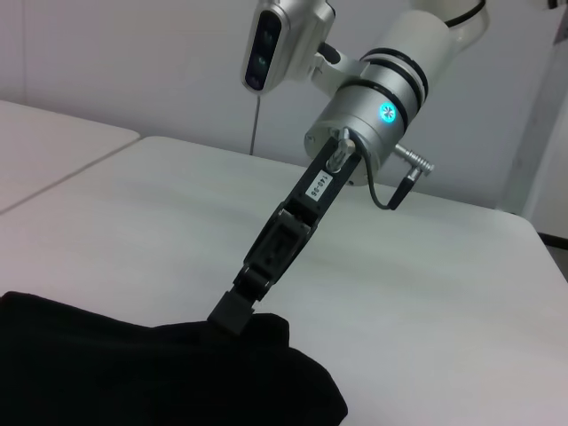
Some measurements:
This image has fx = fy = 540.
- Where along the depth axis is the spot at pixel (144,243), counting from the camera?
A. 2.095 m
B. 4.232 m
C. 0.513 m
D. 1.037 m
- C
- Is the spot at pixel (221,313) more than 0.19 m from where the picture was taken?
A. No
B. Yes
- B
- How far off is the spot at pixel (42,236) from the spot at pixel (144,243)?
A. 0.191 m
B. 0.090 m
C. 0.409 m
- B
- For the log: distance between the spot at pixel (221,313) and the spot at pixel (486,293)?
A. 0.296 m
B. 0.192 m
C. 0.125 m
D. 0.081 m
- A
